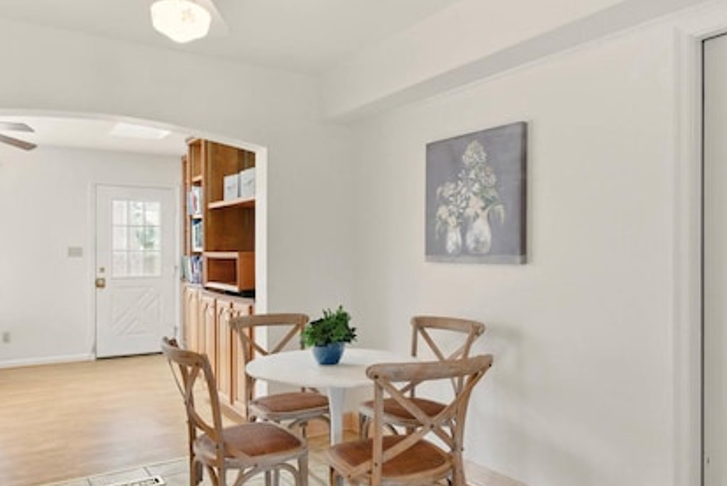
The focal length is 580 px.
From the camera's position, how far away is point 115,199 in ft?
23.0

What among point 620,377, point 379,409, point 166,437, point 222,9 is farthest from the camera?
point 166,437

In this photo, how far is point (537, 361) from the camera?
2.80 meters

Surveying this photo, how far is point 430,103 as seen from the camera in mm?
3539

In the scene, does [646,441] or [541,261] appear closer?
[646,441]

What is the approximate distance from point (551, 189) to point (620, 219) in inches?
15.7

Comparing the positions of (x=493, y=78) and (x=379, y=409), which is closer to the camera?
(x=379, y=409)

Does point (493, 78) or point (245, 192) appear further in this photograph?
point (245, 192)

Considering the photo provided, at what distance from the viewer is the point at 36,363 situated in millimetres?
6493

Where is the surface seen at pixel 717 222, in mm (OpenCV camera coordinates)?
(1370, -77, 2223)

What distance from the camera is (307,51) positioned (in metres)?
3.65

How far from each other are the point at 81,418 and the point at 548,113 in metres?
3.96

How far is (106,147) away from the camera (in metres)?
6.71

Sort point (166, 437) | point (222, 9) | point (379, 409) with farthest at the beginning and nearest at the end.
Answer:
point (166, 437) → point (222, 9) → point (379, 409)

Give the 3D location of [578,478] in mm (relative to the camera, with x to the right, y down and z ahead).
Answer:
(984, 1075, 2607)

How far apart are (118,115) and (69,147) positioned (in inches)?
148

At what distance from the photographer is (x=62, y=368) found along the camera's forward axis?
20.7 ft

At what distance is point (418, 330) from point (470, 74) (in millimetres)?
1403

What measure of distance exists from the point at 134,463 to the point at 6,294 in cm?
389

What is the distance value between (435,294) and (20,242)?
203 inches

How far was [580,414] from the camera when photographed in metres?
2.60

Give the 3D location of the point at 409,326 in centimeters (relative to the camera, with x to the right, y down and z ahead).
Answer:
(30, 54, 370)

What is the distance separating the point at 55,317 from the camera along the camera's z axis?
6634 mm
